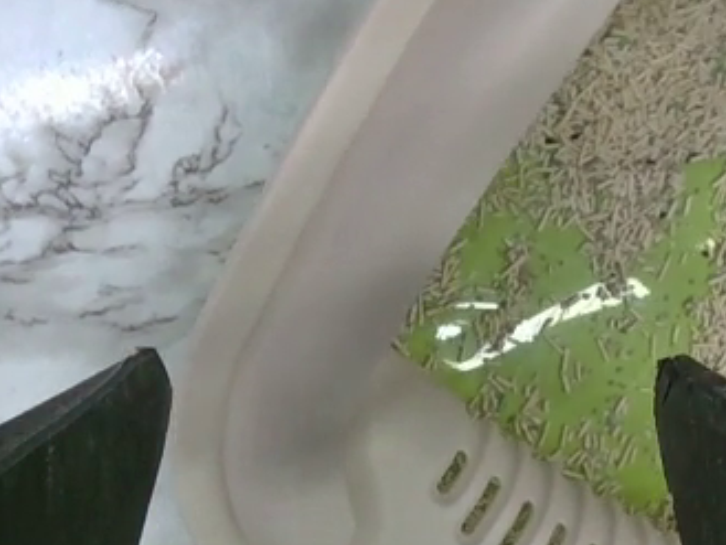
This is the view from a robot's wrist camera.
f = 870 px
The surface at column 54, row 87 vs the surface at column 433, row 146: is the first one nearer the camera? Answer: No
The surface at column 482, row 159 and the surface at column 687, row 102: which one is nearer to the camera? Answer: The surface at column 482, row 159
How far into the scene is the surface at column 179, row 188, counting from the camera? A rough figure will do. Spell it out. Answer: Two hundred eighty-three millimetres
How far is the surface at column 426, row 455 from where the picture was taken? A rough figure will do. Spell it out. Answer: Two hundred fifteen millimetres
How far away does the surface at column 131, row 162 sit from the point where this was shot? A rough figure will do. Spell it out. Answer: Two hundred eighty millimetres
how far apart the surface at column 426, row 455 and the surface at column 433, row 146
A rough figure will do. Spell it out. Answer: Eighty-five millimetres
